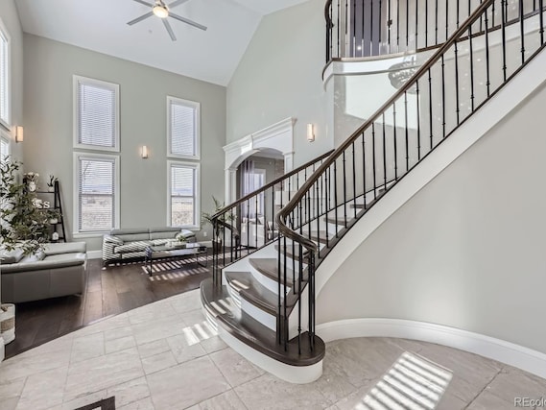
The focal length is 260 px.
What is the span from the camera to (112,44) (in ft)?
18.9

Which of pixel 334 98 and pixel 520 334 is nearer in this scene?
pixel 520 334

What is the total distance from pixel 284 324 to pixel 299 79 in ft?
14.3

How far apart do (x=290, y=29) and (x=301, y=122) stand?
6.52 feet

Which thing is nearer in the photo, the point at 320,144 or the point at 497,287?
the point at 497,287

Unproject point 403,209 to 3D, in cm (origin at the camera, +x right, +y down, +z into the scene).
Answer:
(119, 4, 244)

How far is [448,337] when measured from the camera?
2398 millimetres

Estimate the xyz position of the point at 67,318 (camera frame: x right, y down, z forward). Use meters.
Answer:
(-2.30, 1.27, 2.92)

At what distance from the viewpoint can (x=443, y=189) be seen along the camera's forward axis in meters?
2.34

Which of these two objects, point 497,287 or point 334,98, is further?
point 334,98

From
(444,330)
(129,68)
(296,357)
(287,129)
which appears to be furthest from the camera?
(129,68)

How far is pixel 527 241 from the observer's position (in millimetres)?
2052

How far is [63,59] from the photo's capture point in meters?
5.50

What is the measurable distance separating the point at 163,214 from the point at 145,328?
4.30 m

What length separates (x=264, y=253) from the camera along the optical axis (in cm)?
328

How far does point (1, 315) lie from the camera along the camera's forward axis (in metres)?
2.35

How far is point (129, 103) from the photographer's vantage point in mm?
6210

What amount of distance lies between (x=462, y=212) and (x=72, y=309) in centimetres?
429

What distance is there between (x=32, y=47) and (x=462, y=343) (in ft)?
27.4

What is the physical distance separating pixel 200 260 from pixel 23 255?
9.34 ft

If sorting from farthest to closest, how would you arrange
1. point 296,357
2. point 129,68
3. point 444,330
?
1. point 129,68
2. point 444,330
3. point 296,357

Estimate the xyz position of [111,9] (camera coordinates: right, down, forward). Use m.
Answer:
(-3.16, -3.83, 5.12)

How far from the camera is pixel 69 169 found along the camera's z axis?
5.56 metres
